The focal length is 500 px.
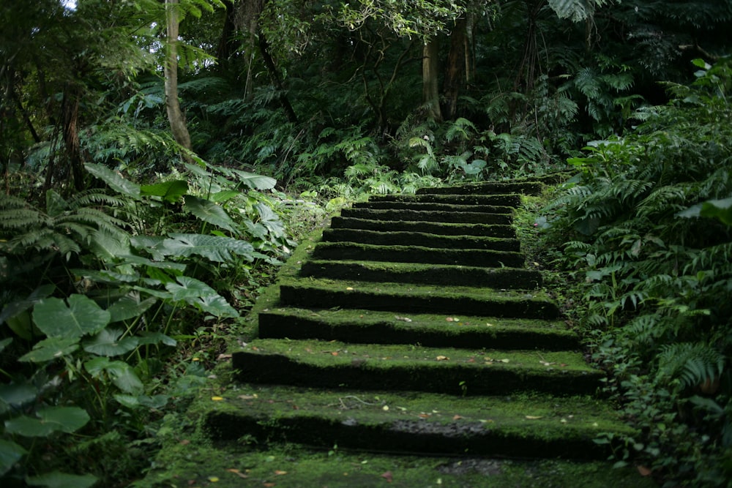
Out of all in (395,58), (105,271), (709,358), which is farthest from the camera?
(395,58)

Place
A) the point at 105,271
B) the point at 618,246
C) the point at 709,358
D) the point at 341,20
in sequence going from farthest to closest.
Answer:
the point at 341,20 > the point at 618,246 > the point at 105,271 > the point at 709,358

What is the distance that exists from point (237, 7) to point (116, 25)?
6085 mm

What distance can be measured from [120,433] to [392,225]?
3426 mm

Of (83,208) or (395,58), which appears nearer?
(83,208)

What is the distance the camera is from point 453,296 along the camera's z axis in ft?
13.5

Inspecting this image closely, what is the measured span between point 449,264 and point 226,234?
2202mm

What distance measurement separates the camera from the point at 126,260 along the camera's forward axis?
347cm

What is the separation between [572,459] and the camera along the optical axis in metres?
2.79

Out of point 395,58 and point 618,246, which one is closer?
point 618,246

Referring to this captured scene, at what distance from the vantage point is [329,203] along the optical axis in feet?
22.2

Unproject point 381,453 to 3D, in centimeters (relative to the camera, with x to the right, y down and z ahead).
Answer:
(9, 121, 290)

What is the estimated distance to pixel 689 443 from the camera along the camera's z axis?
2.55 metres

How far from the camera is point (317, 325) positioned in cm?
381

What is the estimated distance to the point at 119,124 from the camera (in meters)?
4.48

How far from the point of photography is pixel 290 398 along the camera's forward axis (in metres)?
3.21

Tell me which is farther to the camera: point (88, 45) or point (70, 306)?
point (88, 45)

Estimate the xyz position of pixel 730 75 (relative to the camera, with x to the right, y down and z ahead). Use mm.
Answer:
(2887, -1335, 3984)

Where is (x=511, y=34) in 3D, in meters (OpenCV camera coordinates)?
(2.78, -4.01, 9.63)

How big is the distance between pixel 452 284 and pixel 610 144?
6.98 ft

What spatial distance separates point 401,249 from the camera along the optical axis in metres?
4.94

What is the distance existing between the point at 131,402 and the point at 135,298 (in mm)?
929

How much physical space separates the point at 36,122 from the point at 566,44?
863cm
